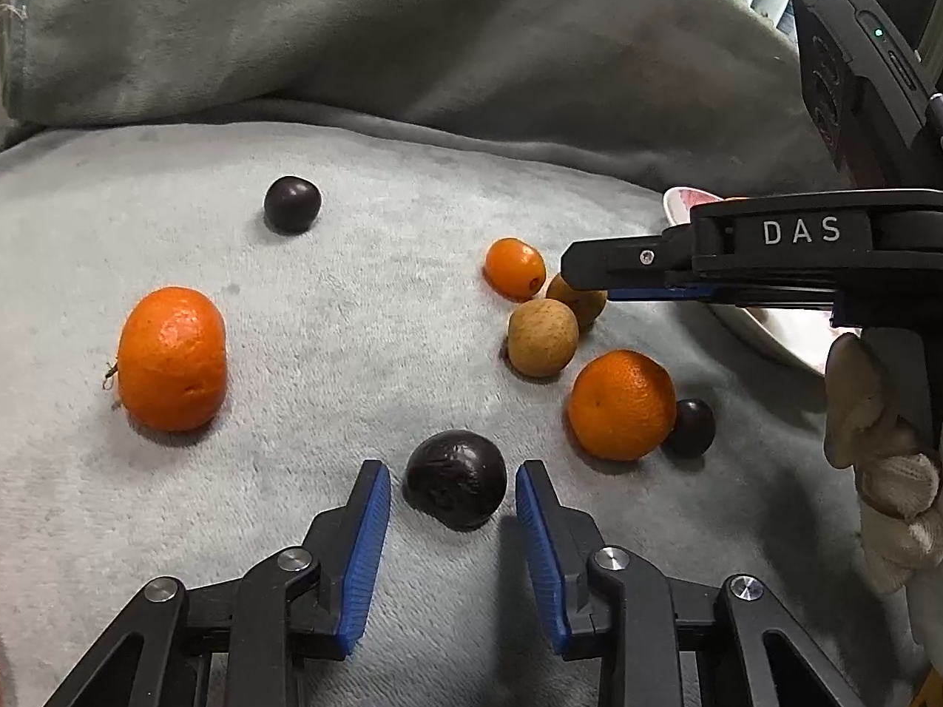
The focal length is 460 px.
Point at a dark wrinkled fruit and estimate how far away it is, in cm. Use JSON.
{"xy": [455, 477], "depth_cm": 11.3}
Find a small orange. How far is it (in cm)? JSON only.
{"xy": [620, 410], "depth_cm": 13.4}
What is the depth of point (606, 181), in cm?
31.0
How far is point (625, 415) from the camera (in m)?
0.134
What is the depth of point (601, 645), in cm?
6.3
